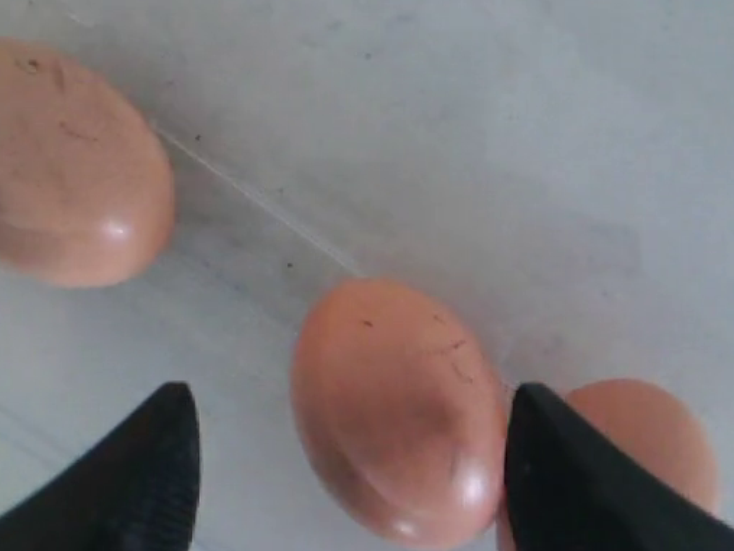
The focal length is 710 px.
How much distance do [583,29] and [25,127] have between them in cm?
12.1

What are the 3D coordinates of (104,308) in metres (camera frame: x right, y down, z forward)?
(-0.070, 0.009, 0.190)

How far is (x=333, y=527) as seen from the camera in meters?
0.205

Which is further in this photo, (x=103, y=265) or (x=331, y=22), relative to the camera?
(x=331, y=22)

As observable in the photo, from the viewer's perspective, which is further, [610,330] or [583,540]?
[610,330]

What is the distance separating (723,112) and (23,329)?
0.185 metres

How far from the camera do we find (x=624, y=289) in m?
0.180

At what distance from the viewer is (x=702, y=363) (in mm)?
183

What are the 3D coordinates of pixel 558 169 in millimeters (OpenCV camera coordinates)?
(46, -26, 172)

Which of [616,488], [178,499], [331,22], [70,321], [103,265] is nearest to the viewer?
[616,488]

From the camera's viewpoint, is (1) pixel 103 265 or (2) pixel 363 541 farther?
(2) pixel 363 541

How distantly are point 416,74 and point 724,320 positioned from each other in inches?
3.83

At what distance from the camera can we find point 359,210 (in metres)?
0.179

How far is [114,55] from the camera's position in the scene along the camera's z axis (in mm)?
172

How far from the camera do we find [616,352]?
0.605 ft

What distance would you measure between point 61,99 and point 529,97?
103 mm

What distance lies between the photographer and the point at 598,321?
18.2 centimetres

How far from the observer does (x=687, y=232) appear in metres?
0.174

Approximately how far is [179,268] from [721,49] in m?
0.140

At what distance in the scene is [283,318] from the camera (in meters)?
0.188

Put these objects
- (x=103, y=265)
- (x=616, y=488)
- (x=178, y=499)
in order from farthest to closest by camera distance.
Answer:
(x=103, y=265) → (x=178, y=499) → (x=616, y=488)

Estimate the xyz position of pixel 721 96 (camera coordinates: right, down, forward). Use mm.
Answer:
(81, -41, 165)

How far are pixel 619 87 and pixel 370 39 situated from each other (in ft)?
0.194
